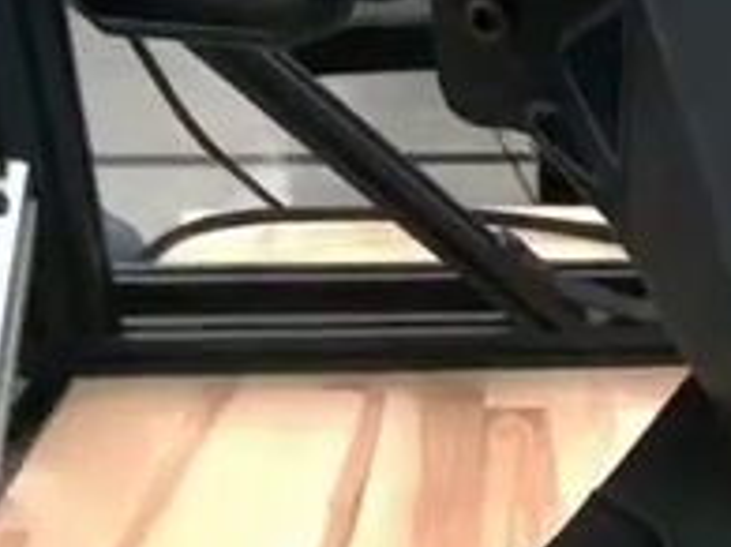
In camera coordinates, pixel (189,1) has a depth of 0.163 metres.
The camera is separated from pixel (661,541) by 0.068 metres.
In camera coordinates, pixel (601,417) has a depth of 0.535 metres.
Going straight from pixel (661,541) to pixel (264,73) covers 0.472 metres.
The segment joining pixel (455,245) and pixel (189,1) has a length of 0.405 metres.
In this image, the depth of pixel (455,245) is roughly 0.563 metres.
